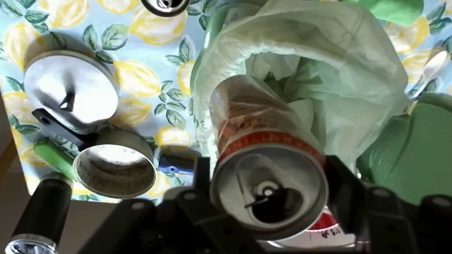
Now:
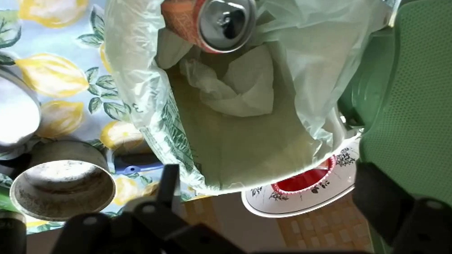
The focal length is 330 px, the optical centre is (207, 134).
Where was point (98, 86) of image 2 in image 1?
[167, 95]
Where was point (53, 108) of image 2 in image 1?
[127, 103]
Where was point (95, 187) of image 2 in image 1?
[136, 175]
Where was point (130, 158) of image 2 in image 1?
[173, 160]
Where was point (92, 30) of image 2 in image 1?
[177, 53]
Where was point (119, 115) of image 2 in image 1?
[175, 122]
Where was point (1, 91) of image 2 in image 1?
[97, 81]
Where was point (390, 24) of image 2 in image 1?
[409, 113]
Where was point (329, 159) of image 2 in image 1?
hidden
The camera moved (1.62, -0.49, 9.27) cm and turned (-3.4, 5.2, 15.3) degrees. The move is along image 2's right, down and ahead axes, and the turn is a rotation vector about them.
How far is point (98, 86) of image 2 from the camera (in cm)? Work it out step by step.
Match in image 1: (167, 95)
Lens distortion: small
Corrected for the turn = (167, 95) rotated by (3.4, -5.2, -15.3) degrees = (124, 91)
Shift in x = 124 - 98 = 26 px
Pixels from centre = 124 - 207 = -83 px
Depth = (focal length · move right - pixels from centre · move ahead) / shift = (330 · 1.62 - (-83) · 9.27) / 26 = (534.6 - (-769.41)) / 26 = 1304.01 / 26 = 50.2 cm
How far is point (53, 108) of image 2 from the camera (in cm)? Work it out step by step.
Match in image 1: (127, 103)
Lens distortion: small
Corrected for the turn = (127, 103) rotated by (3.4, -5.2, -15.3) degrees = (86, 109)
Shift in x = 86 - 53 = 33 px
Pixels from centre = 86 - 207 = -121 px
Depth = (focal length · move right - pixels from centre · move ahead) / shift = (330 · 1.62 - (-121) · 9.27) / 33 = (534.6 - (-1121.67)) / 33 = 1656.27 / 33 = 50.2 cm
